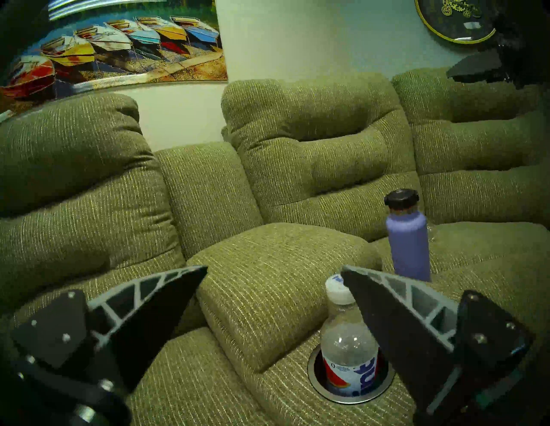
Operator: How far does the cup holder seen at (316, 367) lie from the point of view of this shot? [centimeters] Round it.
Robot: The depth is 25 centimeters.
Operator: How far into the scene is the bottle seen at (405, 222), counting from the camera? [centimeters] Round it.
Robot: It's roughly 35 centimeters from the lens.
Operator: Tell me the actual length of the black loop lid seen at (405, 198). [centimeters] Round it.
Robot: It's about 6 centimeters long.
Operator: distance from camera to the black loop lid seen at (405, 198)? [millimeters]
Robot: 337 millimeters.
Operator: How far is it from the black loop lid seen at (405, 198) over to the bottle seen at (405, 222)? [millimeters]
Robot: ~43 millimeters
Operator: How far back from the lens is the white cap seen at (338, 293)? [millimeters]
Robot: Roughly 203 millimeters from the viewpoint.
